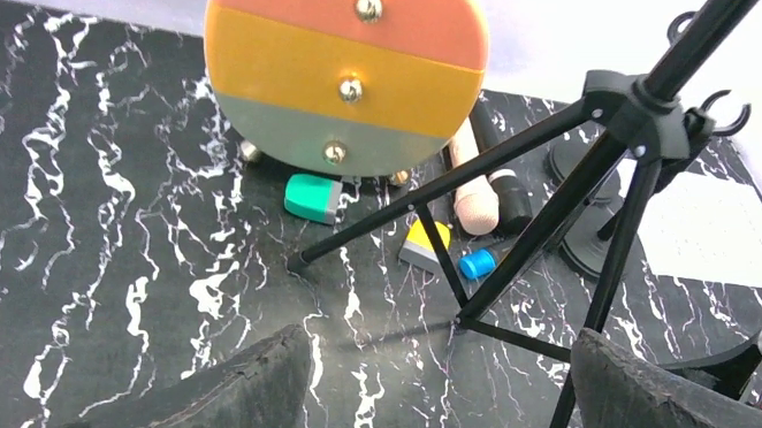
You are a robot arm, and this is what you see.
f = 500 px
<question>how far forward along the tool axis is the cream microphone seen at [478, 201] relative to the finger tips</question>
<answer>0.324 metres</answer>
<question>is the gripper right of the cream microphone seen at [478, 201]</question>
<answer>No</answer>
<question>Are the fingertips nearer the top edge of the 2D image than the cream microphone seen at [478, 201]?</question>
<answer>No</answer>
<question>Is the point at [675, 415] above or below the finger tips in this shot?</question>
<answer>Below</answer>
